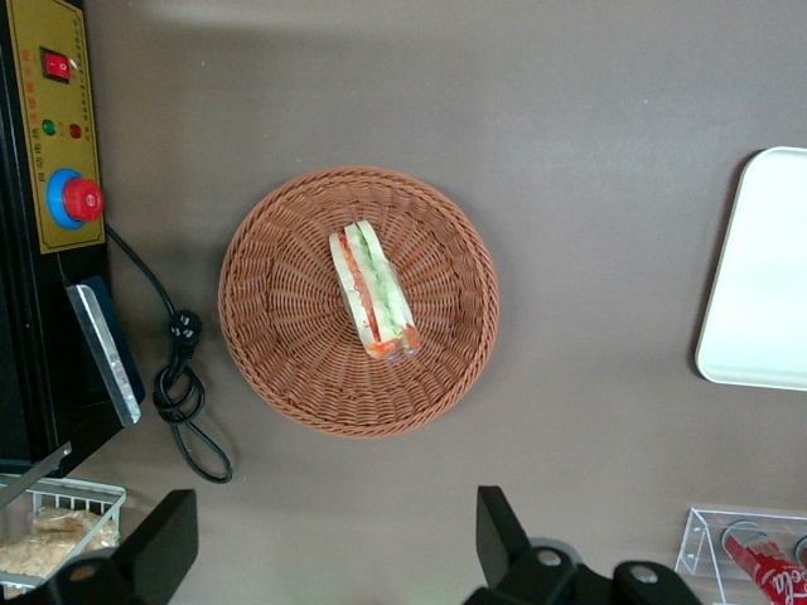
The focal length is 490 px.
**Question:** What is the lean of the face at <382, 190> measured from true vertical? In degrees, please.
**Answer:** 33

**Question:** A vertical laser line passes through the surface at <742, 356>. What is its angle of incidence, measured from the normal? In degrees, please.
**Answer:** 0

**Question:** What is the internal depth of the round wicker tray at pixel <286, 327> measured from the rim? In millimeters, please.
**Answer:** 41

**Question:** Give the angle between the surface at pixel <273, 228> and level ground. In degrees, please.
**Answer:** 58

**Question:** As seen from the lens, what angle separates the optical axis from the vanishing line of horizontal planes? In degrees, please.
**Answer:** 77

